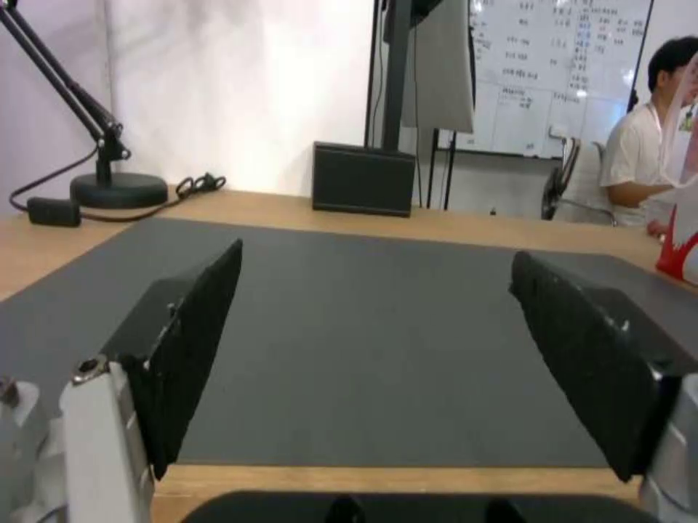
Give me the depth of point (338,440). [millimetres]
207 millimetres
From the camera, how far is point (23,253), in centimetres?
38 centimetres
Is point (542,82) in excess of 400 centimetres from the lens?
no
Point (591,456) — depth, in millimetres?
214 millimetres
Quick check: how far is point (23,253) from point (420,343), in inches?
17 inches
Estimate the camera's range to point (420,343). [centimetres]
30 centimetres
